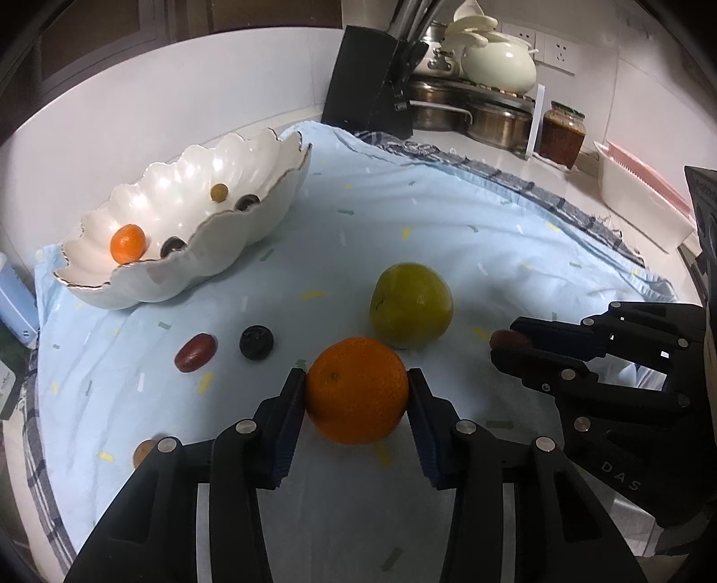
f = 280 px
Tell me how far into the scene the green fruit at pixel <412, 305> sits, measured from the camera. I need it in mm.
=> 136
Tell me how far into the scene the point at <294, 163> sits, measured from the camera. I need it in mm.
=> 235
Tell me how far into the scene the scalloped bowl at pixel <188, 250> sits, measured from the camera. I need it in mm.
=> 140
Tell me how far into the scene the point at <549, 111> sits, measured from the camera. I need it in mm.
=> 369
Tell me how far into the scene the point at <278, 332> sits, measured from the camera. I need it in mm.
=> 171
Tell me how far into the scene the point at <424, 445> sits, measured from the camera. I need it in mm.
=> 80
